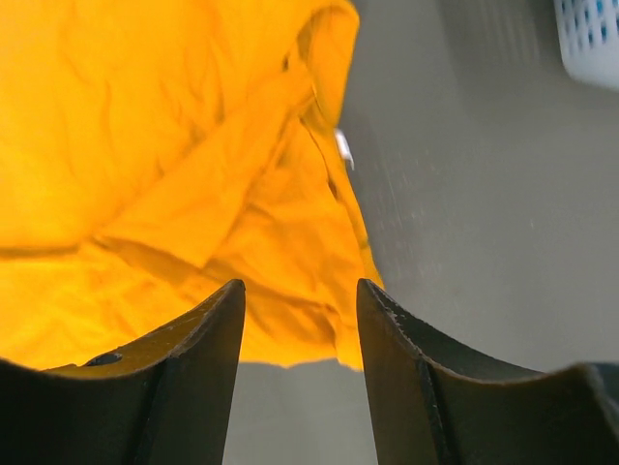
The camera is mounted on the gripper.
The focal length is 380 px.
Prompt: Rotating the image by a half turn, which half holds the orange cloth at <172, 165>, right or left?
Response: right

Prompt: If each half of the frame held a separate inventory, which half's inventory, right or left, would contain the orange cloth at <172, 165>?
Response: left

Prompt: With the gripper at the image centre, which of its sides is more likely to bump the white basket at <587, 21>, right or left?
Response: right

